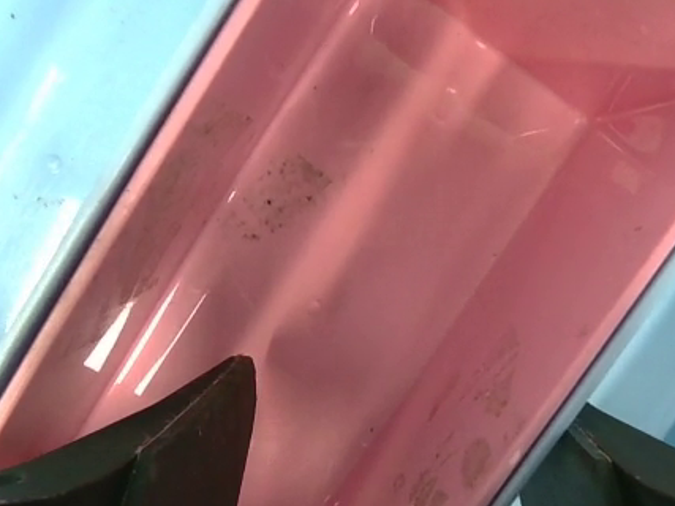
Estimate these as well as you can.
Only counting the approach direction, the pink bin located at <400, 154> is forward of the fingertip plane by 49 millimeters.
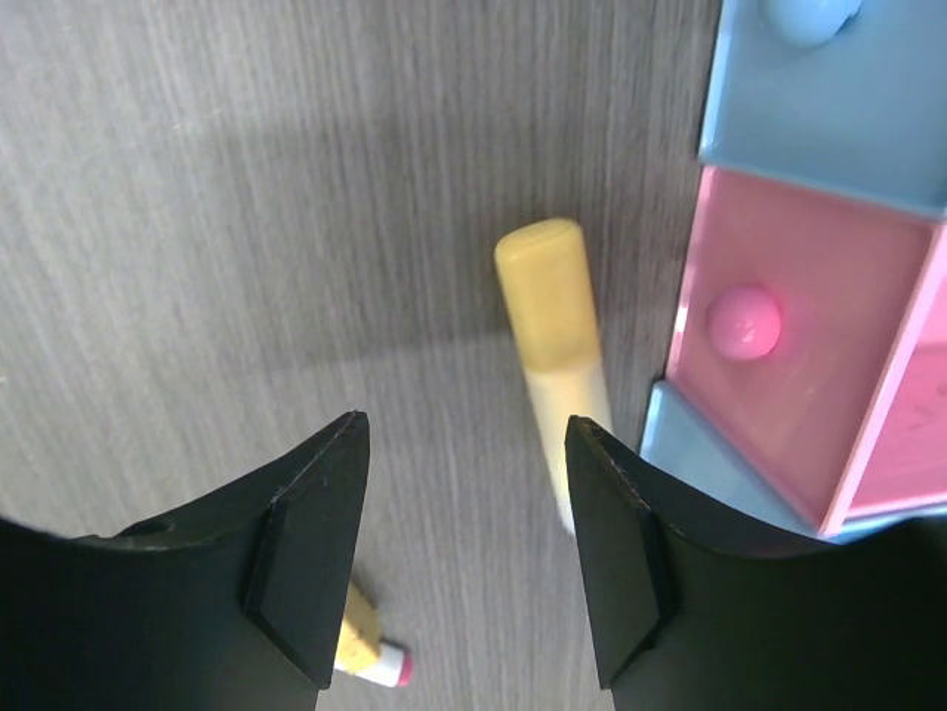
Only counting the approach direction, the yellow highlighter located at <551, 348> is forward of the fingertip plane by 24 millimeters.
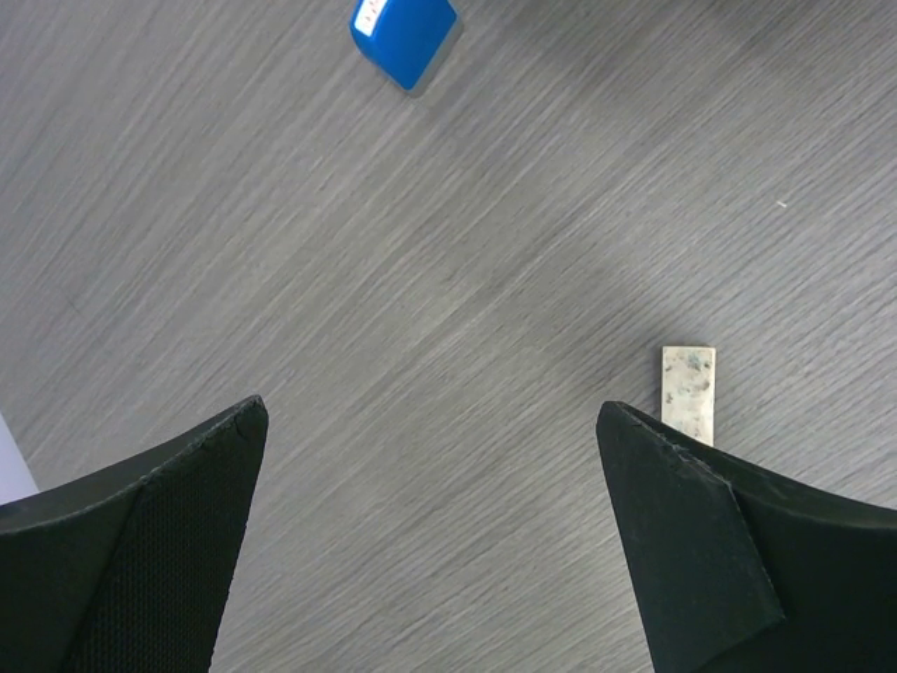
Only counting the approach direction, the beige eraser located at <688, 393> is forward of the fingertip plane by 44 millimeters.
